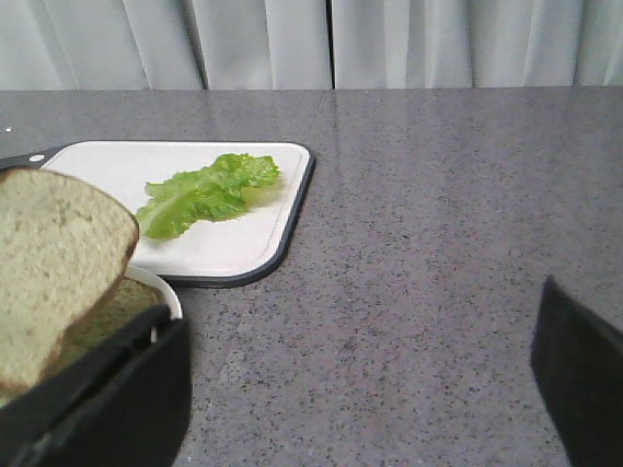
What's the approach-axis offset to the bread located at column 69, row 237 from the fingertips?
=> About 226 millimeters along the axis.
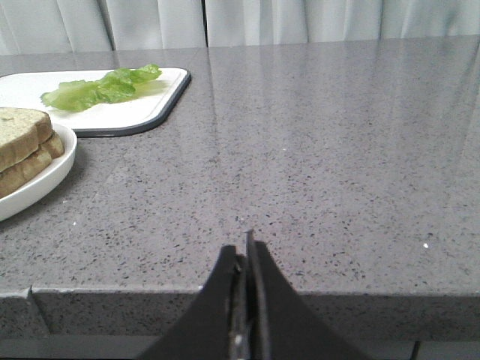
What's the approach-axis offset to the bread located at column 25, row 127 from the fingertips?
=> About 201 millimeters along the axis.
